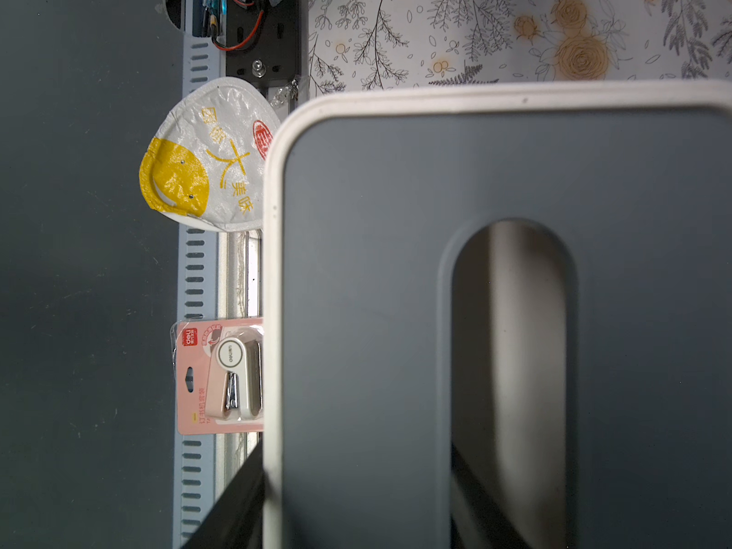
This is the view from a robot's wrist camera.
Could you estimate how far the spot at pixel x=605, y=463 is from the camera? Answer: 3.1 in
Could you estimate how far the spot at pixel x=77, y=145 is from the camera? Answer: 11.8 in
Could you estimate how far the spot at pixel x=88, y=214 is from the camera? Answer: 11.6 in
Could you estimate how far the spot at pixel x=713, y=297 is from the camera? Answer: 3.1 in
